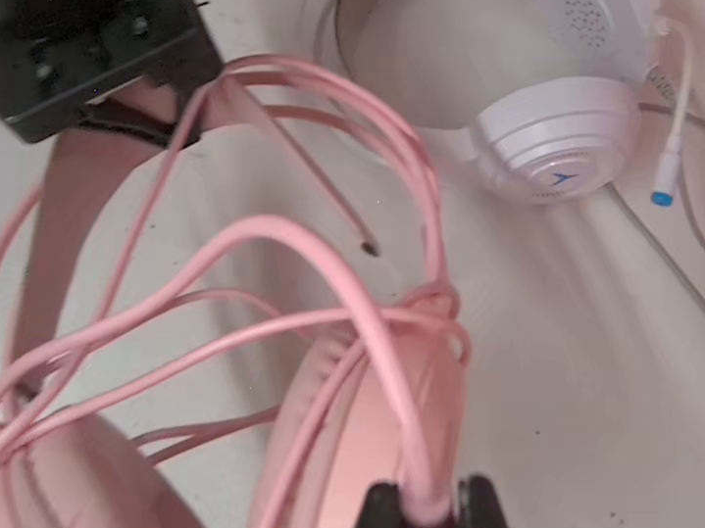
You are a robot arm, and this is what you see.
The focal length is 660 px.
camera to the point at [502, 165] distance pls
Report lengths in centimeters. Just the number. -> 34.2
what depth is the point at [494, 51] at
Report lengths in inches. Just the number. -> 16.9
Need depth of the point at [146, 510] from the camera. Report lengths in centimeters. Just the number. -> 20.8
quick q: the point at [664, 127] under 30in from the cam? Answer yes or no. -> Yes.
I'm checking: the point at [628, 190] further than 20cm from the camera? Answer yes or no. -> Yes.
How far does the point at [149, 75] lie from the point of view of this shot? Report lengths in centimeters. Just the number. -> 22.1
